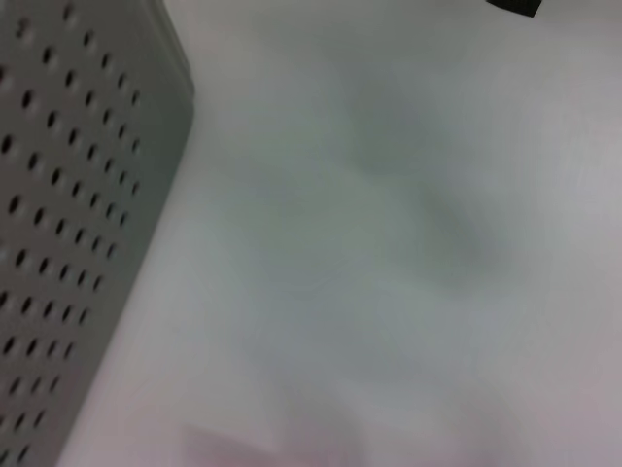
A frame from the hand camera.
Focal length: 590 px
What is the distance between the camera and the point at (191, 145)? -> about 22.1 centimetres
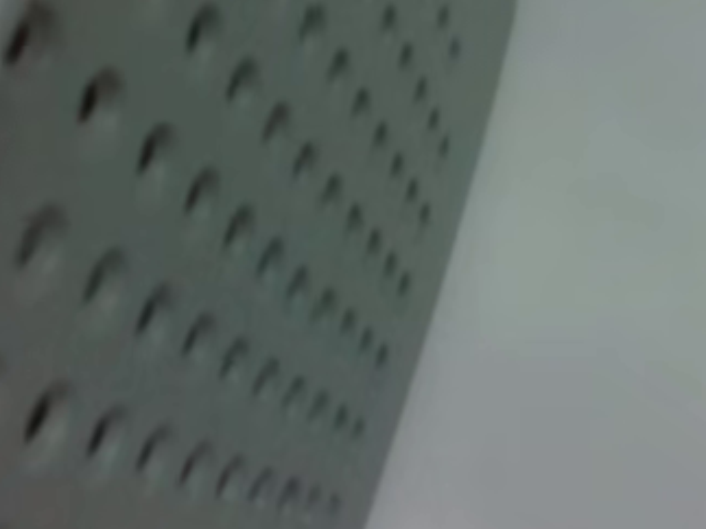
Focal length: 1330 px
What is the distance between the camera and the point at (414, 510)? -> about 20.9 centimetres
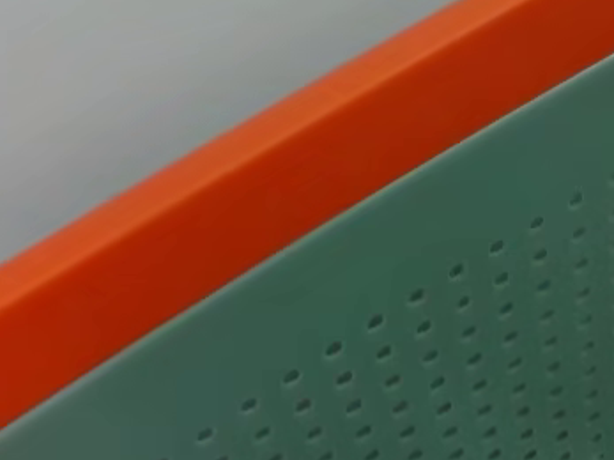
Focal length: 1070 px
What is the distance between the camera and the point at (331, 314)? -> about 20.3 centimetres
